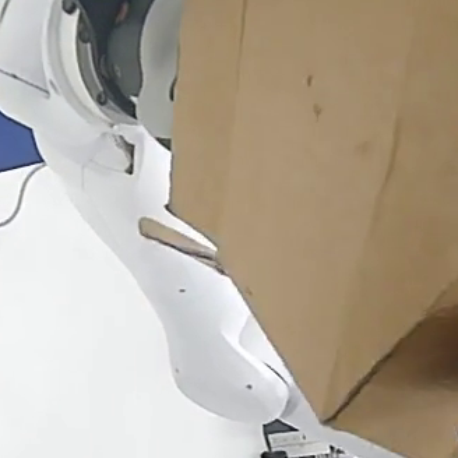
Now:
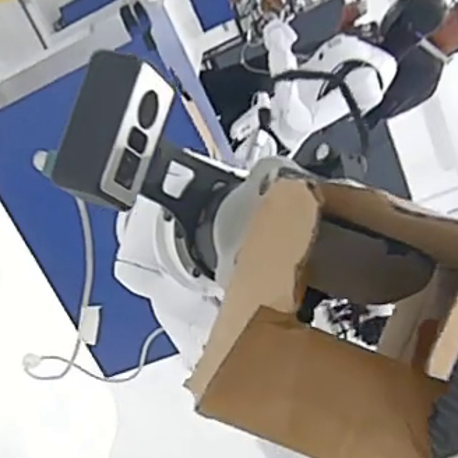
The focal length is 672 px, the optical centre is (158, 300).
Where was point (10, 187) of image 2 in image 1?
out of view
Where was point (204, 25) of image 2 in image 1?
out of view
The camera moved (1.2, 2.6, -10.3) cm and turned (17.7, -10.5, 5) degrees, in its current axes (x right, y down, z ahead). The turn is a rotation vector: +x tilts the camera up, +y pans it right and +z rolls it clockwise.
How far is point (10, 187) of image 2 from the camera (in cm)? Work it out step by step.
In image 1: out of view, so can't triangulate
Depth by eye ≈ 127.3 cm
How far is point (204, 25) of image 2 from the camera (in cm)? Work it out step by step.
In image 1: out of view, so can't triangulate
Depth by eye ≈ 295.9 cm
